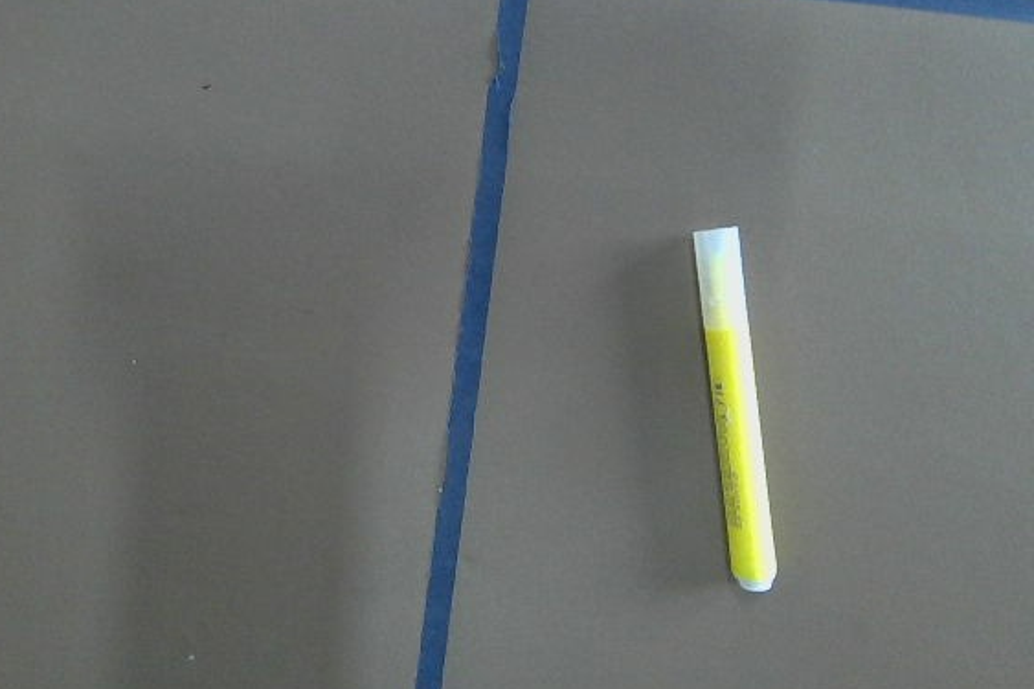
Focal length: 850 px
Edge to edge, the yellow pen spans 16 mm.
